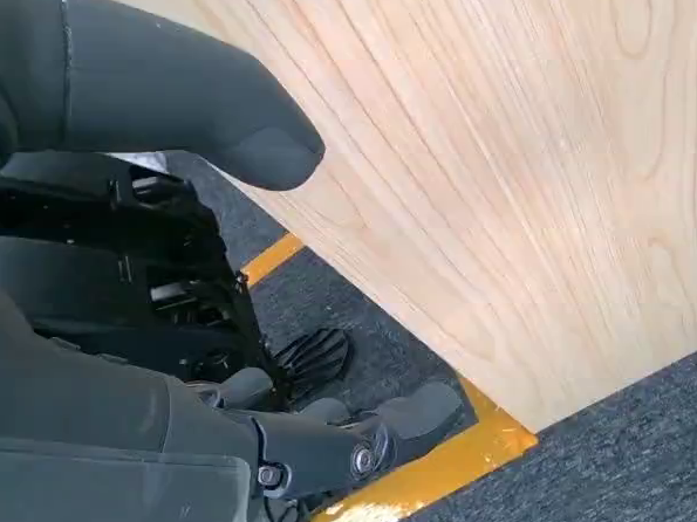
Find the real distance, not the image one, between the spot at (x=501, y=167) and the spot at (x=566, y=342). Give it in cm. About 24.9 cm apart.
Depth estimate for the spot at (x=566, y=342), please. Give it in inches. It's about 18.7 in away.
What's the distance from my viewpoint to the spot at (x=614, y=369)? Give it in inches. Roughly 21.7 in from the viewpoint.
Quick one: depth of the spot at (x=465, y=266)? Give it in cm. Maybe 34.8 cm.
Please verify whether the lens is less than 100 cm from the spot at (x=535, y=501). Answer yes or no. Yes
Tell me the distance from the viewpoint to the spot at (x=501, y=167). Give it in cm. That's 29.3 cm.
